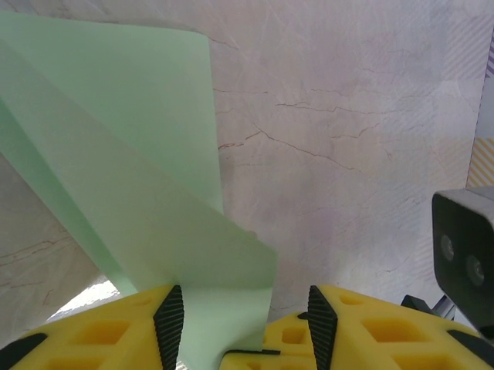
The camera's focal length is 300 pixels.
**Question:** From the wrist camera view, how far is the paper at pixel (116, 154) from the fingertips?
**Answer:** About 0.061 meters

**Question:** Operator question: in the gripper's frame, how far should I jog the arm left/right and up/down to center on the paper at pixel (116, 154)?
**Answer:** Left by 0.041 meters, up by 0.039 meters

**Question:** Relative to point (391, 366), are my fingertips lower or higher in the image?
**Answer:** Higher

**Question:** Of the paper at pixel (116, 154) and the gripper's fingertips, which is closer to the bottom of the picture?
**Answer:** The gripper's fingertips

